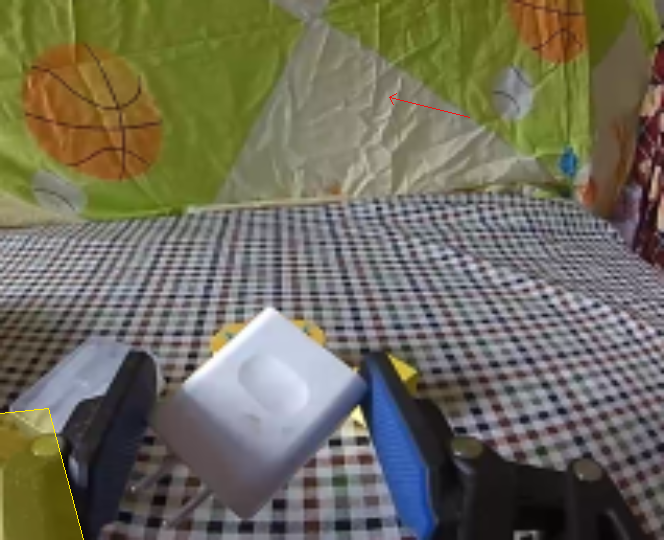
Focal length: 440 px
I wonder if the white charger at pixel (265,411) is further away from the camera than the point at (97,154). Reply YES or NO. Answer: NO
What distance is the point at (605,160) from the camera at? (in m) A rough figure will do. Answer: The point at (605,160) lies at roughly 0.54 m from the camera.
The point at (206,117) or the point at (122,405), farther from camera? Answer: Of the pair the point at (206,117) and the point at (122,405), the one farther out is the point at (206,117).
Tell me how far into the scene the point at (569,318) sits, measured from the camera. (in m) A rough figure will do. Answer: The camera's distance to the point at (569,318) comes out to 0.31 m.
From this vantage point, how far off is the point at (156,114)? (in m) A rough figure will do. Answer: The photo places the point at (156,114) at a depth of 0.40 m.
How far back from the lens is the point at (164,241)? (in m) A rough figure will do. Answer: The point at (164,241) is at a depth of 0.41 m.
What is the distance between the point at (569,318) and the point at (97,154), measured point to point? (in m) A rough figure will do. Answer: The point at (569,318) and the point at (97,154) sit about 0.48 m from each other.
